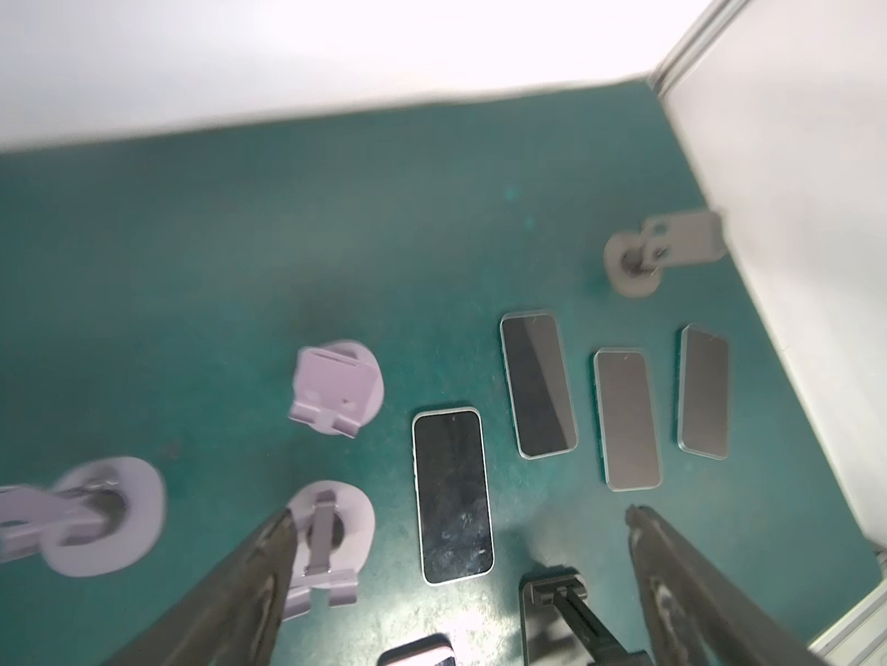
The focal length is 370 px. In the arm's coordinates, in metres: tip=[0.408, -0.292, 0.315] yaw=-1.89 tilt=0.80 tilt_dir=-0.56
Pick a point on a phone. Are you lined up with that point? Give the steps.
Phone: pixel (447, 431)
Where the gripper would land if lowered vertically: (391, 468)
Gap right in the picture ≈ 0.056 m
Gap up in the picture ≈ 0.033 m
Picture right, in the arm's axes = (cos(yaw), sin(yaw)) = (cos(-1.89), sin(-1.89)) = (-0.314, -0.949)
Picture up, in the arm's axes = (-sin(yaw), cos(yaw)) = (0.949, -0.314)
Move = gap right × picture right + gap up × picture up = 0.056 × (-0.314, -0.949) + 0.033 × (0.949, -0.314) = (0.014, -0.064) m
Target = tip + move = (0.408, -0.292) + (0.014, -0.064) = (0.422, -0.356) m
Length of the move = √(0.014² + (-0.064)²) = 0.066 m
Lined up (within 0.02 m)? 0.066 ≥ 0.02, so no
